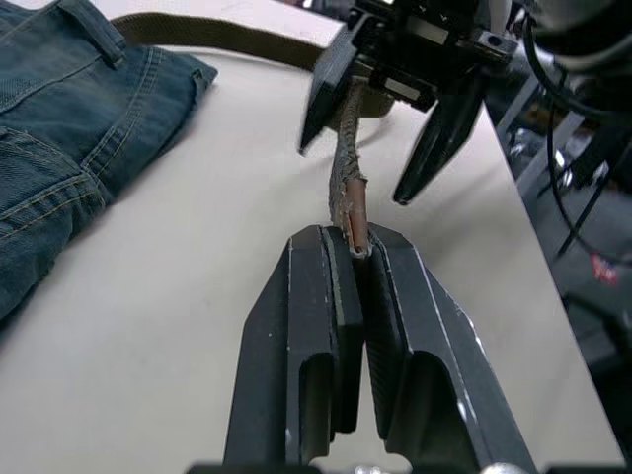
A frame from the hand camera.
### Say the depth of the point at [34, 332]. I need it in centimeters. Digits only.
16.2

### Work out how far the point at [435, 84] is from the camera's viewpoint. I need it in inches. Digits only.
7.7

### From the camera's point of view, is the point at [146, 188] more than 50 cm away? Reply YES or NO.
NO

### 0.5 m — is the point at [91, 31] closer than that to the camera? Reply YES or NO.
YES

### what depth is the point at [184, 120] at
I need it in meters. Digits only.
0.287

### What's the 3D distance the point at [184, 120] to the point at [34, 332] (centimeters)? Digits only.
17.9

